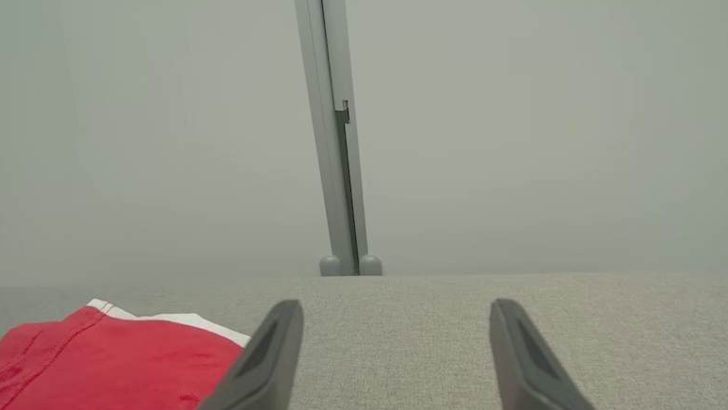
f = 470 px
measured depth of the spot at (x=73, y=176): 85 centimetres
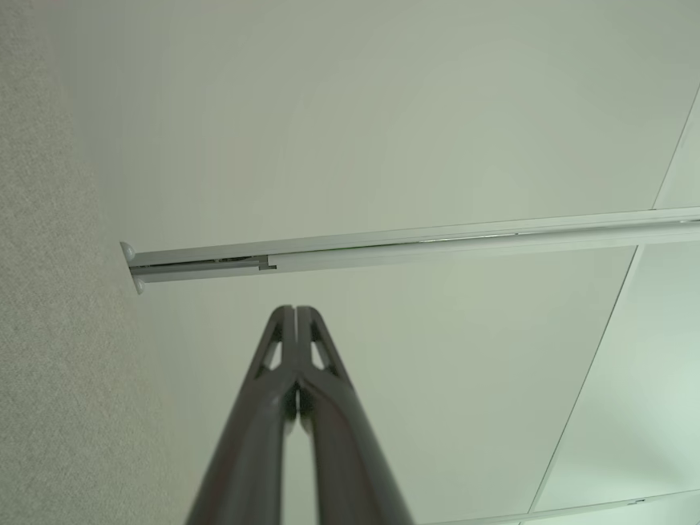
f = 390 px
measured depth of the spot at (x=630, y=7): 65 centimetres
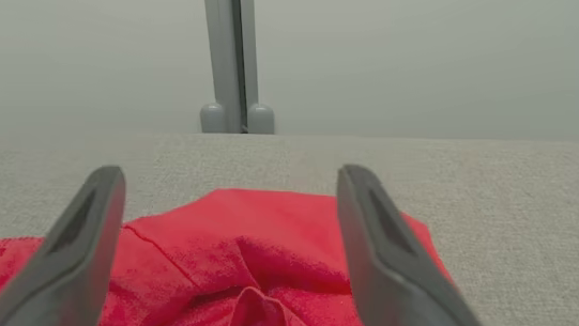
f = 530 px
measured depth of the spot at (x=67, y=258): 8 centimetres
